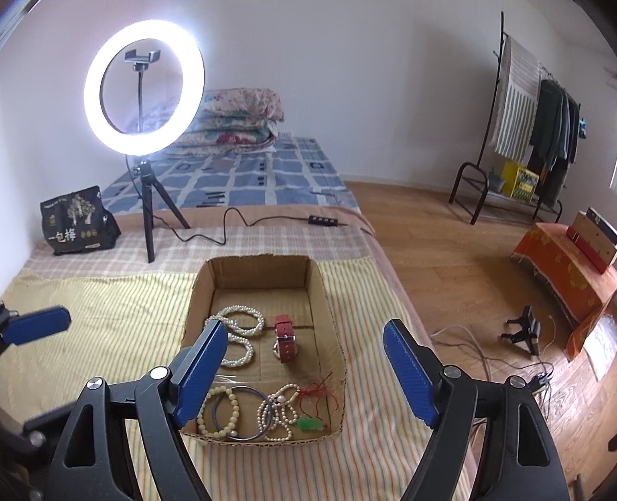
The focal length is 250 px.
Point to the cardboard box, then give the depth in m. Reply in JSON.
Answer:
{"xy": [318, 312], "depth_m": 0.332}

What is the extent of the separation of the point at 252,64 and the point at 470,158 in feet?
6.017

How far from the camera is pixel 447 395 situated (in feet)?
0.198

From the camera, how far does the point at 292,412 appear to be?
236 millimetres

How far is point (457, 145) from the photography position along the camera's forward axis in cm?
161.7

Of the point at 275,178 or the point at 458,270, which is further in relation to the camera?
the point at 458,270

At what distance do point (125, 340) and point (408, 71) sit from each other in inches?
76.50

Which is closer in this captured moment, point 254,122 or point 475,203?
point 254,122

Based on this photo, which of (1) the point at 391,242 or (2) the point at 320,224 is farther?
(1) the point at 391,242

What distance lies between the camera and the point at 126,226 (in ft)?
1.704

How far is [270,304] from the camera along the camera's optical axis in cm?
36.7

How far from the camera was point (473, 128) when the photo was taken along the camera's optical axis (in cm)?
151.5

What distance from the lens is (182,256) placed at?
45.1cm

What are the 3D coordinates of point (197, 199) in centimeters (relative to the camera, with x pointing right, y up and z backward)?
(-33.6, 15.6, -68.7)

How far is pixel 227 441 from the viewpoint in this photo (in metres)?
0.200

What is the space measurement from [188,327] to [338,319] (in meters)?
0.214

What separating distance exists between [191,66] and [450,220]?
1639 millimetres

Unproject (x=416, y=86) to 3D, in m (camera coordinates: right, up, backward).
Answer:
(0.760, 1.160, -1.334)
